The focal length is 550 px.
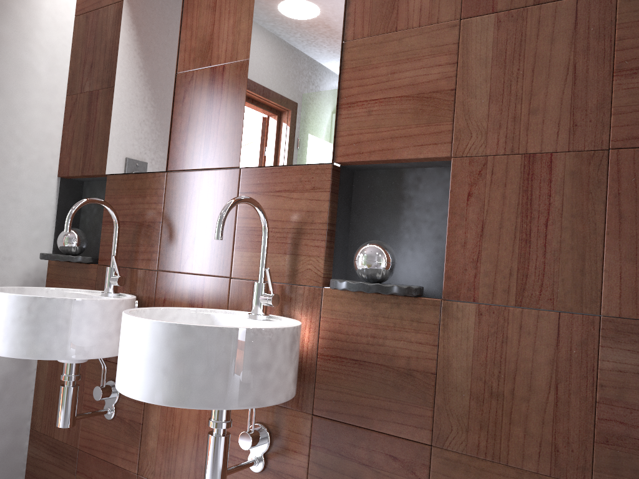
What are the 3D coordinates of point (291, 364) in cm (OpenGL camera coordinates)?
(-6, -28, -124)

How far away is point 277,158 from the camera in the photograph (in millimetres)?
1514

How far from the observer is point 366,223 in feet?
4.85

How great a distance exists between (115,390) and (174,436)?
293 millimetres

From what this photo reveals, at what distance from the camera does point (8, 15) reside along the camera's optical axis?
196 cm

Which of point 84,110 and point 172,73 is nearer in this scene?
point 172,73

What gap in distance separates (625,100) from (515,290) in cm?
42

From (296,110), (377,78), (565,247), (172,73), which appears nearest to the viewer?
(565,247)

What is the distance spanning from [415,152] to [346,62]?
0.33 m

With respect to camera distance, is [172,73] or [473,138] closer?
[473,138]

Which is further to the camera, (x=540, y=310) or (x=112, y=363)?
(x=112, y=363)

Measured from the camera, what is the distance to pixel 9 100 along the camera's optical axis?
6.47 feet

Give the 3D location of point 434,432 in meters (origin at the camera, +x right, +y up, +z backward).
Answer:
(0.25, -0.42, -1.20)

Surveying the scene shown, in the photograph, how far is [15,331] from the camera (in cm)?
146

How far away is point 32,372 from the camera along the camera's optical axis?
2074mm

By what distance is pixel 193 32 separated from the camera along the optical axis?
1.76 meters

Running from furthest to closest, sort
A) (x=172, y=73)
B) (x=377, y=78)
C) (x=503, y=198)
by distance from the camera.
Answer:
1. (x=172, y=73)
2. (x=377, y=78)
3. (x=503, y=198)

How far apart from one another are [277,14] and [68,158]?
3.42ft

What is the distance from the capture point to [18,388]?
203 cm

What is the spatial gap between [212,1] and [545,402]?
4.80 feet

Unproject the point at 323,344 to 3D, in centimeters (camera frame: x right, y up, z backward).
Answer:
(1, -26, -138)

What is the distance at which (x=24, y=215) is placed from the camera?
2027 millimetres

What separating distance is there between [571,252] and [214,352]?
73 centimetres
